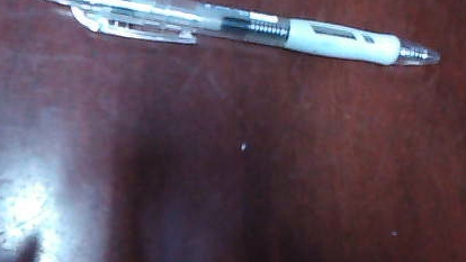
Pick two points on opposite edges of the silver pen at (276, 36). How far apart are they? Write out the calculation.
True size ≈ 14.3 cm
Edges: (48, 0), (436, 62)
Size in pixels = √((436 − 48)² + (62 − 0)²) = 393 px
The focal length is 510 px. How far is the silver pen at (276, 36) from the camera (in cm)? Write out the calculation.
Depth = focal length × true size ÷ size in pixels = 510 × 14.3 ÷ 393 = 18.6 cm
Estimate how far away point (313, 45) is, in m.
0.181
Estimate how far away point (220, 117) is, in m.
0.180
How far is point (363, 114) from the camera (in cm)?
18.6
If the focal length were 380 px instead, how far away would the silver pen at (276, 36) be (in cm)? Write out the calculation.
Depth = focal length × true size ÷ size in pixels = 380 × 14.3 ÷ 393 = 13.8 cm
